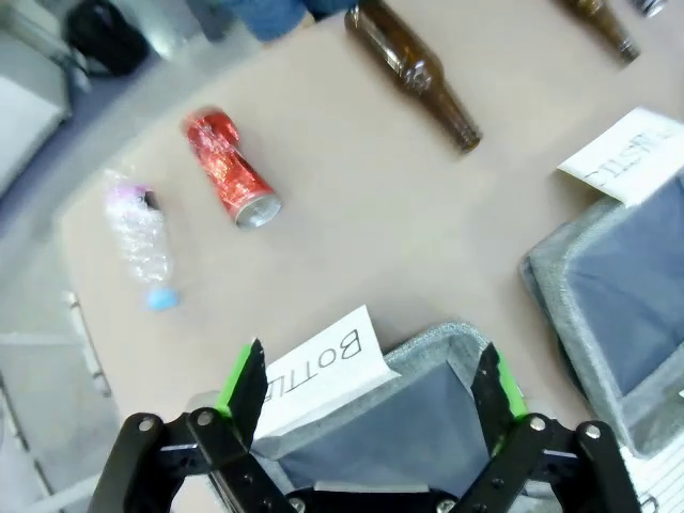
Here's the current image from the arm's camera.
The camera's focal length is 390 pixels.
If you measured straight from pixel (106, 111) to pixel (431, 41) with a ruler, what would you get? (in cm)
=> Roughly 188 centimeters
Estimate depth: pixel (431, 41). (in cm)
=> Roughly 38 centimeters
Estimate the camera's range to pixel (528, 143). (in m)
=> Roughly 0.35 meters
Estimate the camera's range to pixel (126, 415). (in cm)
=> Roughly 42 centimeters
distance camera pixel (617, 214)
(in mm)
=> Roughly 244 millimeters
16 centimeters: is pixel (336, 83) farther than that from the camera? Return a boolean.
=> True
